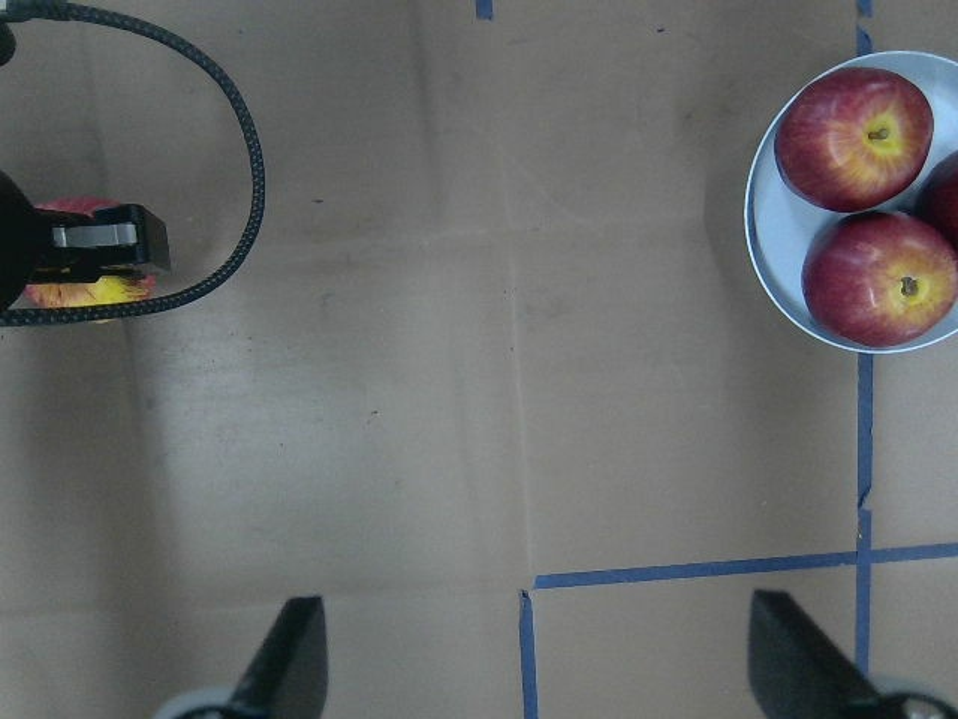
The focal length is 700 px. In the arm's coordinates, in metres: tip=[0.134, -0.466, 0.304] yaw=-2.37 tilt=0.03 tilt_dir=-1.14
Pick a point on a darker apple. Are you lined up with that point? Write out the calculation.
Darker apple: pixel (853, 141)
Spot straight below the gripper: (500, 414)
Gap right in the picture ≈ 0.190 m
Gap up in the picture ≈ 0.154 m
Picture right, in the arm's axes = (cos(yaw), sin(yaw)) = (cos(-2.37), sin(-2.37)) = (-0.717, -0.697)
Picture up, in the arm's axes = (-sin(yaw), cos(yaw)) = (0.697, -0.717)
Move = gap right × picture right + gap up × picture up = 0.190 × (-0.717, -0.697) + 0.154 × (0.697, -0.717) = (-0.029, -0.243) m
New position = tip + move = (0.134, -0.466) + (-0.029, -0.243) = (0.105, -0.709) m
Length of the move = √((-0.029)² + (-0.243)²) = 0.245 m
Lined up (within 0.02 m)? 0.245 ≥ 0.02, so no
